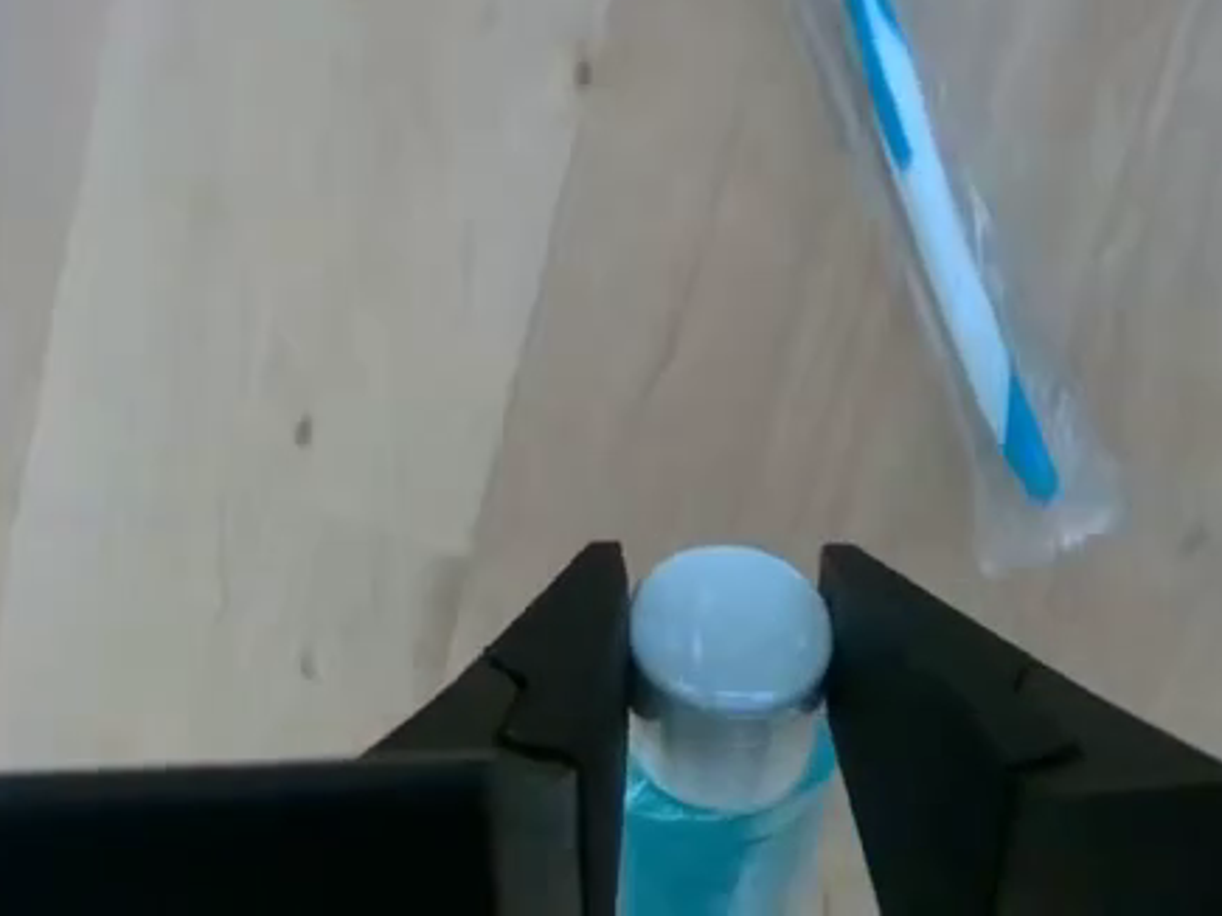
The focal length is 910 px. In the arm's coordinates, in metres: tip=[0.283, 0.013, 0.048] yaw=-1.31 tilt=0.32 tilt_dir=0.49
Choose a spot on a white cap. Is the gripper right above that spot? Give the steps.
White cap: at (728, 608)
Spot straight below the gripper: (729, 577)
Error right in the picture ≈ 0.000 m
Error up in the picture ≈ 0.000 m
Picture right, in the arm's axes = (cos(yaw), sin(yaw)) = (cos(-1.31), sin(-1.31)) = (0.258, -0.966)
Picture up, in the arm's axes = (-sin(yaw), cos(yaw)) = (0.966, 0.258)
Move = error right × picture right + error up × picture up = 0.000 × (0.258, -0.966) + 0.000 × (0.966, 0.258) = (0.000, 0.000) m
Goal = tip + move = (0.283, 0.013) + (0.000, 0.000) = (0.283, 0.013) m
Length of the move = √(0.000² + 0.000²) = 0.000 m
Lined up (within 0.02 m)? 0.000 < 0.02, so yes
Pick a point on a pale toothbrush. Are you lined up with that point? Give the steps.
Pale toothbrush: at (897, 96)
Spot straight below the gripper: (729, 577)
Error right in the picture ≈ 0.029 m
Error up in the picture ≈ 0.072 m
Picture right, in the arm's axes = (cos(yaw), sin(yaw)) = (cos(-1.31), sin(-1.31)) = (0.258, -0.966)
Picture up, in the arm's axes = (-sin(yaw), cos(yaw)) = (0.966, 0.258)
Move = error right × picture right + error up × picture up = 0.029 × (0.258, -0.966) + 0.072 × (0.966, 0.258) = (0.077, -0.009) m
Goal = tip + move = (0.283, 0.013) + (0.077, -0.009) = (0.360, 0.004) m
Length of the move = √(0.077² + (-0.009)²) = 0.078 m
Lined up (within 0.02 m)? 0.078 ≥ 0.02, so no
